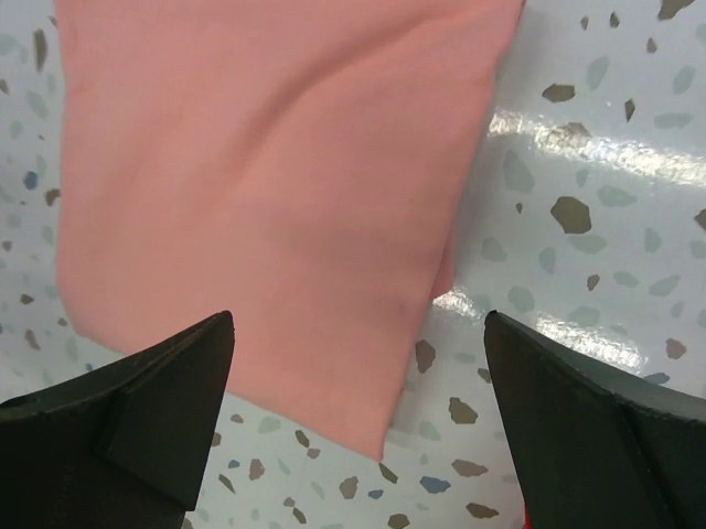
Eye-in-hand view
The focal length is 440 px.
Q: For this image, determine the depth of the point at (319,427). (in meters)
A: The depth of the point at (319,427) is 0.261 m.
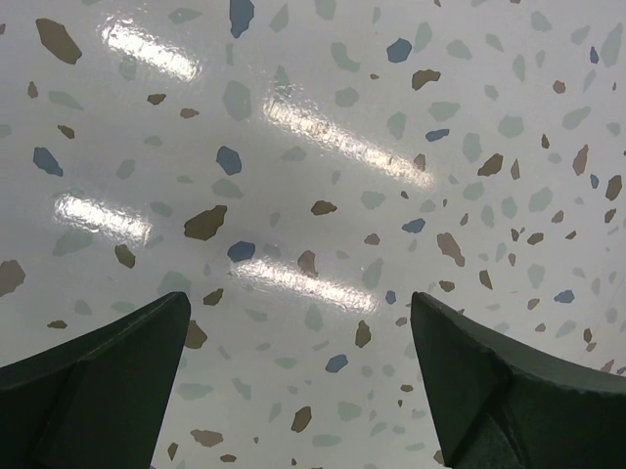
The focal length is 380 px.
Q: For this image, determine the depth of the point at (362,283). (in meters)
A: The depth of the point at (362,283) is 0.243 m.
